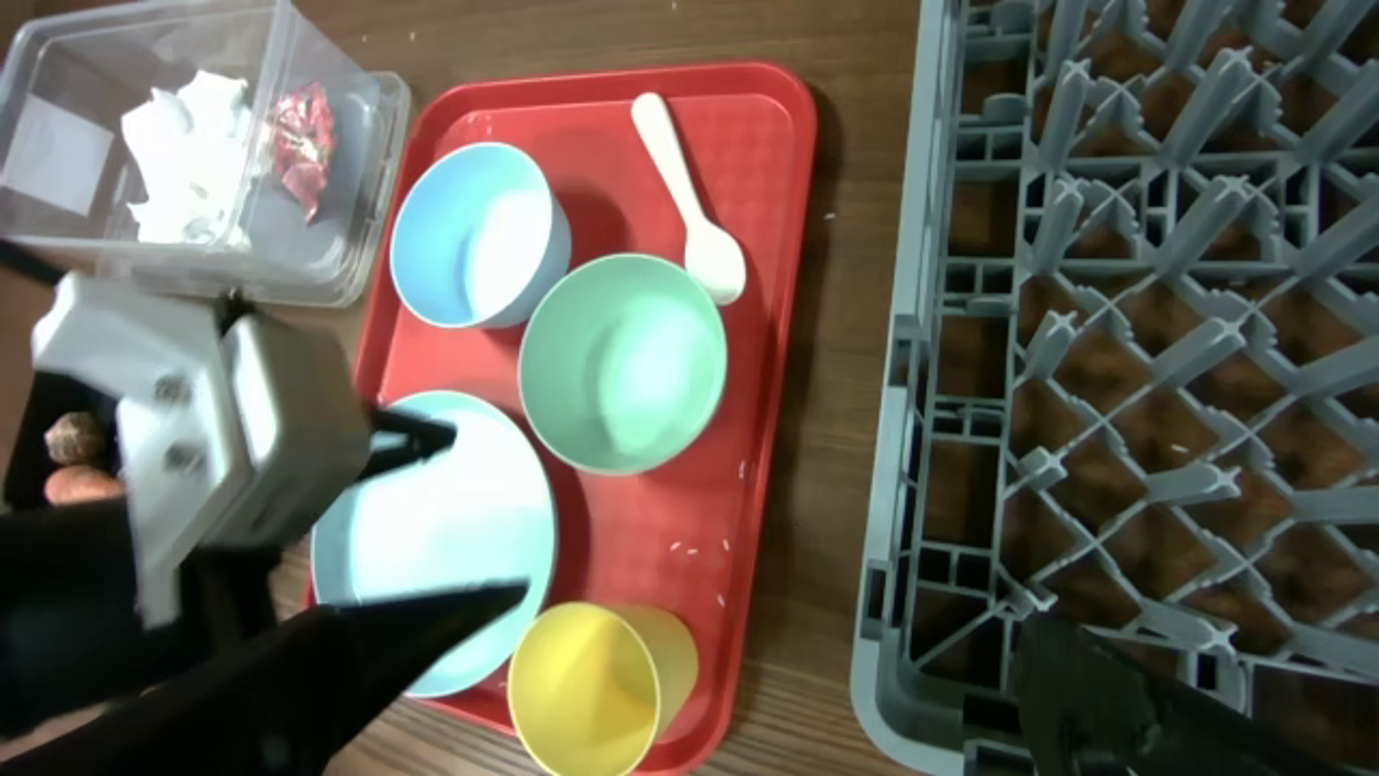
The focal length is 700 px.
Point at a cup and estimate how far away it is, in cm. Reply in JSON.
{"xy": [606, 660], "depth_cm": 36.5}
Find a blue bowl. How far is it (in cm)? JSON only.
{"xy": [481, 229], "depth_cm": 47.6}
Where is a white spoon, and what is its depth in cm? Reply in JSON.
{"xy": [716, 261], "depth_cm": 40.9}
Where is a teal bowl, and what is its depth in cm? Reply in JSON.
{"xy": [625, 343], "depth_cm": 42.4}
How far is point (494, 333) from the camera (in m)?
0.463
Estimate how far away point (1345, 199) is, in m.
0.304
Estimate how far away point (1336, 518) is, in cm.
27.5
